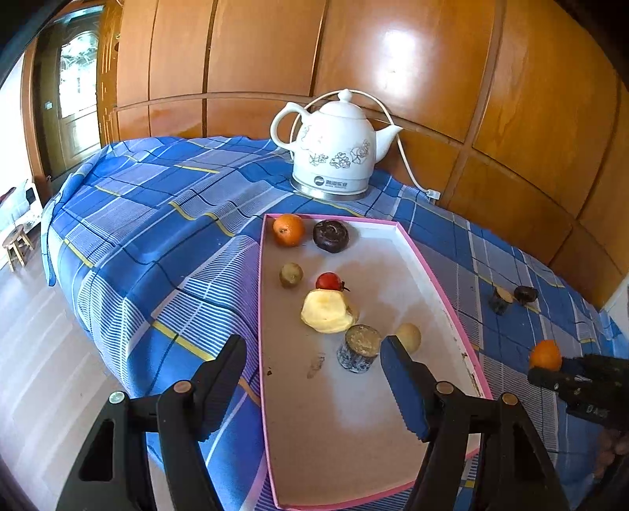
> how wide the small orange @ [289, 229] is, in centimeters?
roughly 4cm
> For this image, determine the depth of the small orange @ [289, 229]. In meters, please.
It's roughly 0.27m from the lens.
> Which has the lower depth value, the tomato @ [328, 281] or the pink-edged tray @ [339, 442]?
The pink-edged tray, it seems.
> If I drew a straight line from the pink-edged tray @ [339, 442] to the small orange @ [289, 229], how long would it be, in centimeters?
Roughly 22cm.
